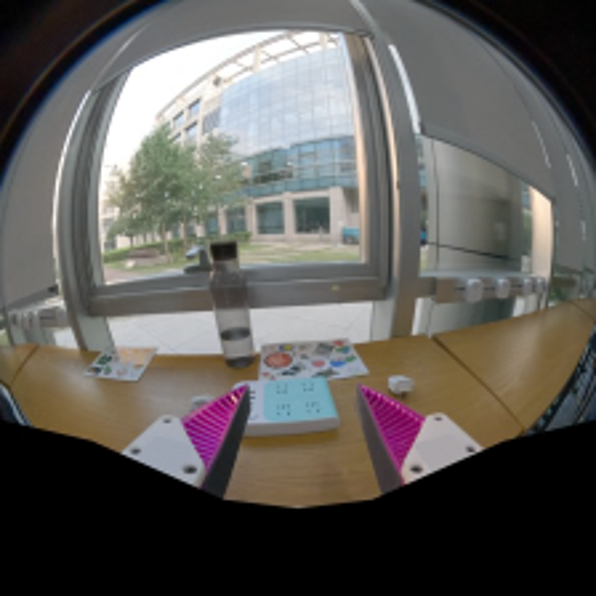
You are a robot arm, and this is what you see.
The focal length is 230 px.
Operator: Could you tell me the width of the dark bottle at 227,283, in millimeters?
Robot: 61 millimeters
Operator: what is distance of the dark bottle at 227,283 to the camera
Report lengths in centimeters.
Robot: 40.7 centimeters
